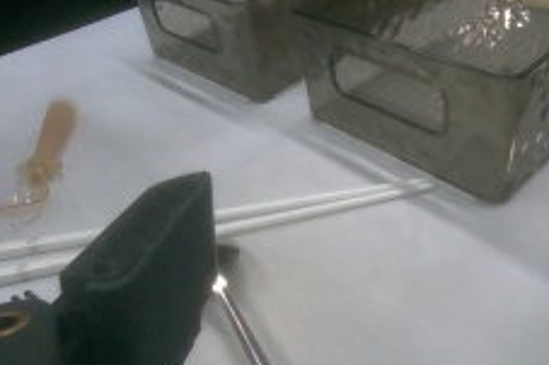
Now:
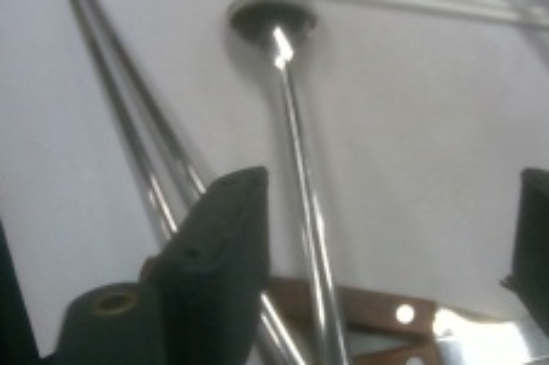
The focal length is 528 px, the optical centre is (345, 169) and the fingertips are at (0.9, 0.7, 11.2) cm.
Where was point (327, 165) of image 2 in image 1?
[287, 362]
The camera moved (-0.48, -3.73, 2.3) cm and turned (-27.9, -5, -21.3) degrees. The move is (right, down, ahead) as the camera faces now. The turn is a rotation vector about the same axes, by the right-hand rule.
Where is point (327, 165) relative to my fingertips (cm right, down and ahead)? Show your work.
In image 1: (287, 362)
Lens distortion: small
Corrected for the turn = (287, 362) rotated by (27.9, 5, 21.3) degrees = (319, 78)
Disparity in y = 78 − 165 = -87 px
Pixels from centre = 78 − 169 = -91 px
Depth = (focal length × move down − pixels from centre × move ahead) / disparity = (528 × (-3.73) − (-91) × 2.3) / (-87) = (-1969.44 − (-209.3)) / (-87) = -1760.14 / (-87) = 20.2 cm
Right of the camera = (x − centre x) × depth / focal length = (327 − 345) × 20.2 / 528 = -0.7 cm
Down from the camera = (y − centre y) × depth / focal length = (165 − 169) × 20.2 / 528 = -0.2 cm
From the fingertips = (right, down, depth) − fingertips = (-0.7, -0.2, 20.2) − (0.9, 0.7, 11.2) = (-1.6, -0.9, 9.0) cm
If I closed now, would that point be between the fingertips? no
